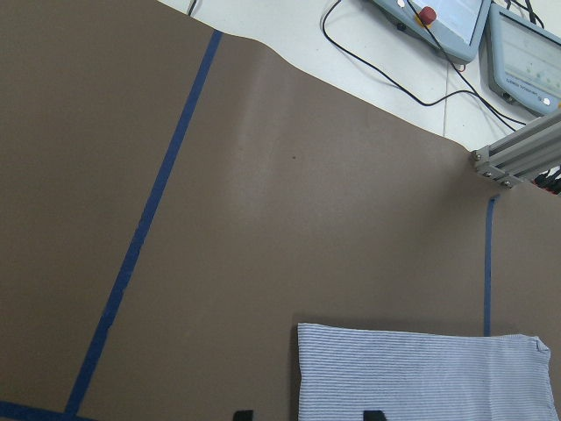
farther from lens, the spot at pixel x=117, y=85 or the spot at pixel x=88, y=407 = The spot at pixel x=117, y=85.
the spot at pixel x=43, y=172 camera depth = 34.2 centimeters.
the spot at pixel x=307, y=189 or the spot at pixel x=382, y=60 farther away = The spot at pixel x=382, y=60.
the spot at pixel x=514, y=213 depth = 55.2 centimeters.
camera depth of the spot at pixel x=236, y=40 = 46.0 centimeters.
